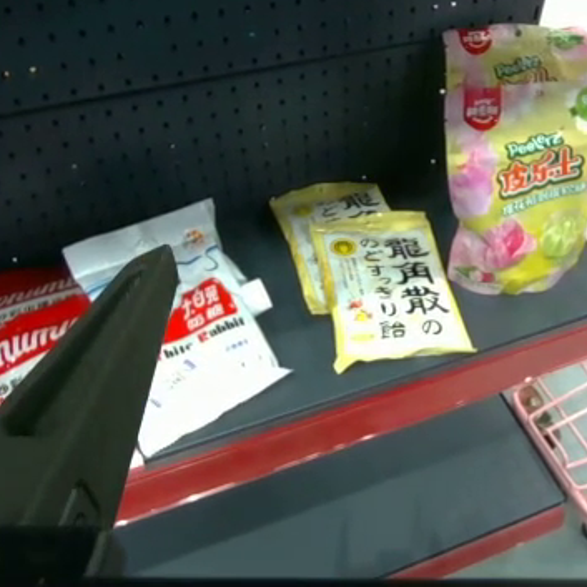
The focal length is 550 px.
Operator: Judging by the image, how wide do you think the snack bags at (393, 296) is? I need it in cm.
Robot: 12.1 centimeters
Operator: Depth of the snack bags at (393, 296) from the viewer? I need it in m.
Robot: 0.528 meters
